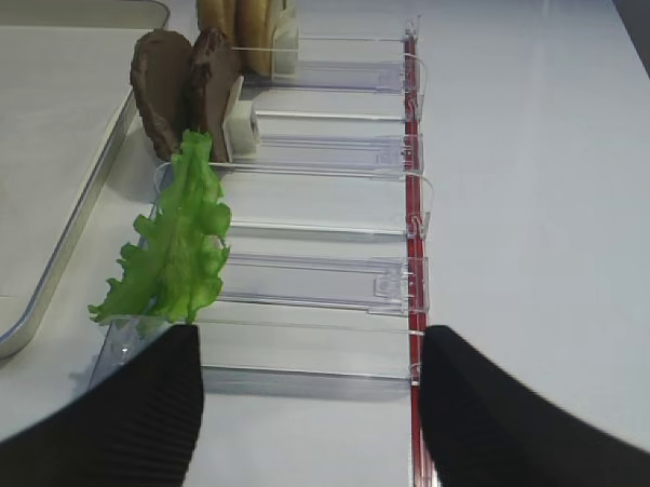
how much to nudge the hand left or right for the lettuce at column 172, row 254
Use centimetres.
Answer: Approximately 6.9 centimetres left.
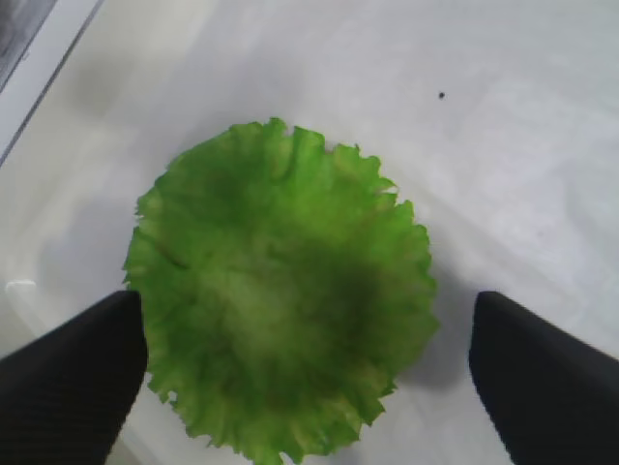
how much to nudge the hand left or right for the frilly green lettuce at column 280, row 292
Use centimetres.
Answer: Approximately 1.0 centimetres left.
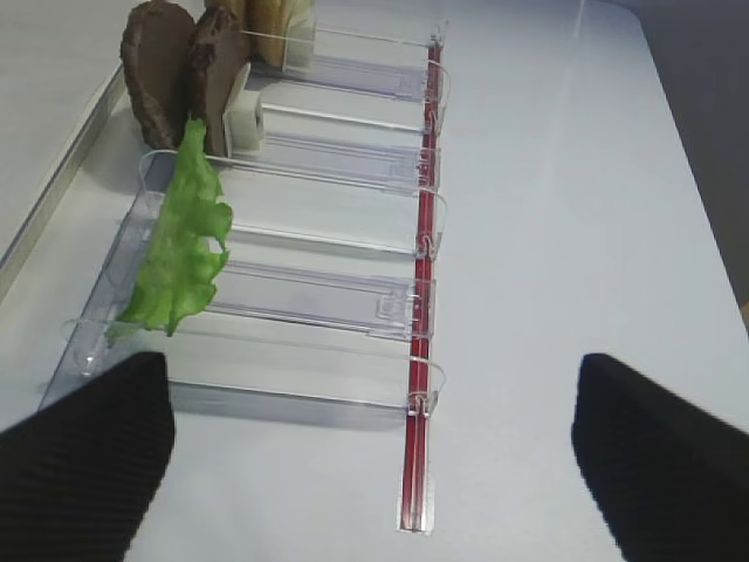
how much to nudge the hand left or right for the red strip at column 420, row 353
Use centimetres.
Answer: Approximately 2.5 centimetres right.
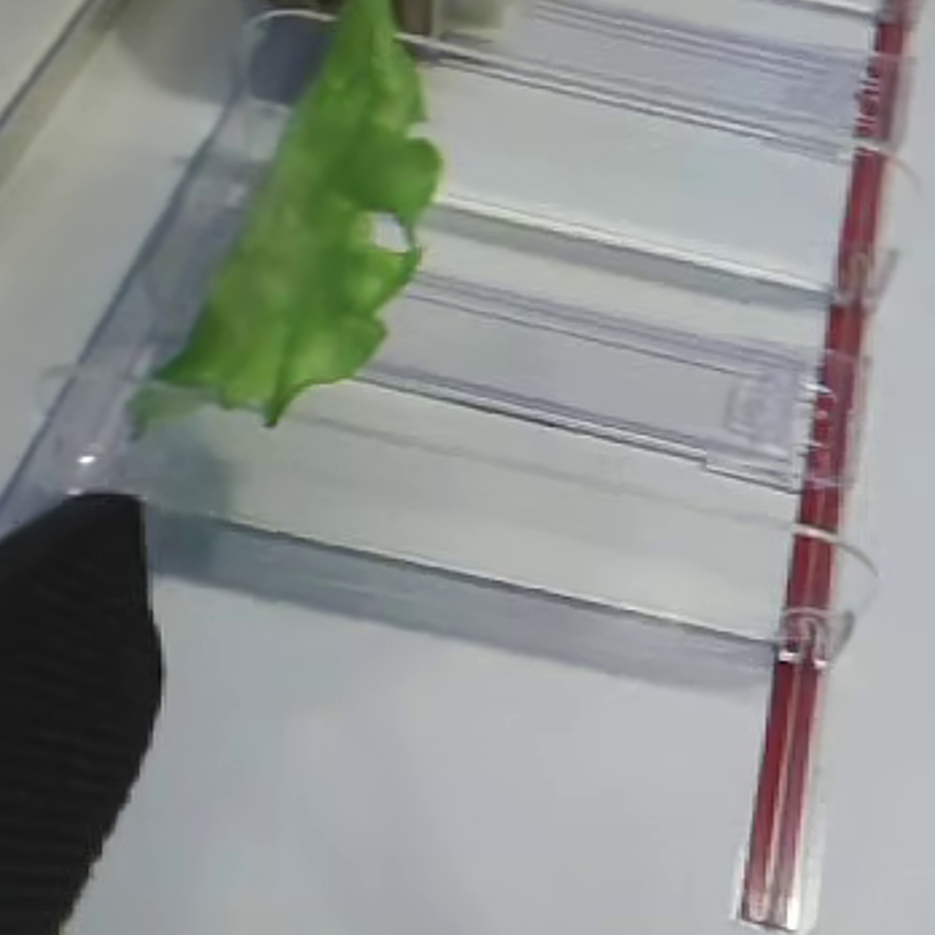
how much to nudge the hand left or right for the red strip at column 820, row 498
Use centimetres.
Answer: Approximately 4.8 centimetres right.
